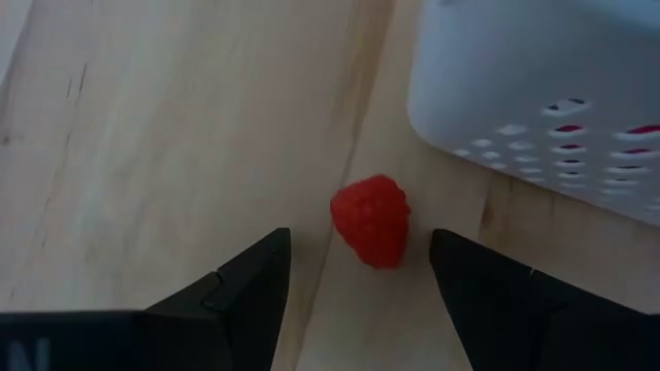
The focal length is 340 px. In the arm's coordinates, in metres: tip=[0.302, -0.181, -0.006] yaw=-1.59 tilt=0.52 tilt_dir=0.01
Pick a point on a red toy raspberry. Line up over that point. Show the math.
Red toy raspberry: pixel (370, 220)
Going straight down, the gripper lands at: (363, 247)
Gap right in the picture ≈ 0.002 m
Gap up in the picture ≈ 0.008 m
Picture right, in the arm's axes = (cos(yaw), sin(yaw)) = (cos(-1.59), sin(-1.59)) = (-0.019, -1.000)
Picture up, in the arm's axes = (-sin(yaw), cos(yaw)) = (1.000, -0.019)
Move = gap right × picture right + gap up × picture up = 0.002 × (-0.019, -1.000) + 0.008 × (1.000, -0.019) = (0.008, -0.002) m
Goal = tip + move = (0.302, -0.181) + (0.008, -0.002) = (0.310, -0.183) m
Length of the move = √(0.008² + (-0.002)²) = 0.008 m
Lined up before the move (within 0.02 m)? 0.008 < 0.02, so yes
